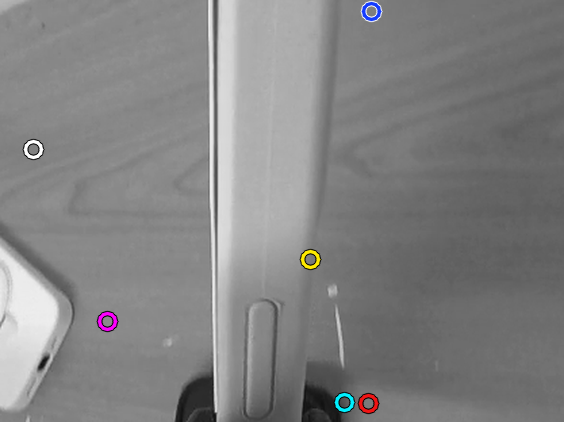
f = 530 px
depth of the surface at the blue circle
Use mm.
267
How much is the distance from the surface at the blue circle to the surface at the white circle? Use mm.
262
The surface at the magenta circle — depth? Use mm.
286
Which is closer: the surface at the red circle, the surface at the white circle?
surface at the red circle
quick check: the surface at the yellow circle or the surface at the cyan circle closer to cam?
surface at the yellow circle
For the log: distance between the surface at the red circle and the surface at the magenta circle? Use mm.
157
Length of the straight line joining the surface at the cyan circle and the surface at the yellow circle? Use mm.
161
